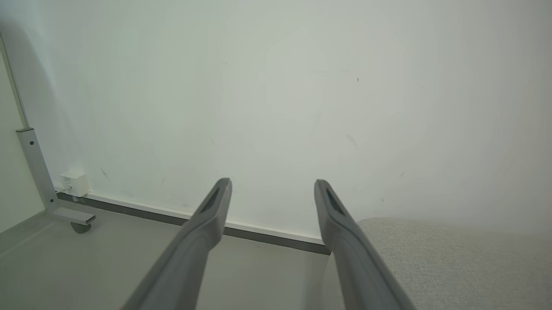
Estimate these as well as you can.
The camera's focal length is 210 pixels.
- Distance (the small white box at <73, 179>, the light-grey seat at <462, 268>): 119.8 cm
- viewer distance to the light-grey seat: 29.0 cm
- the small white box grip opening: 9.7 cm
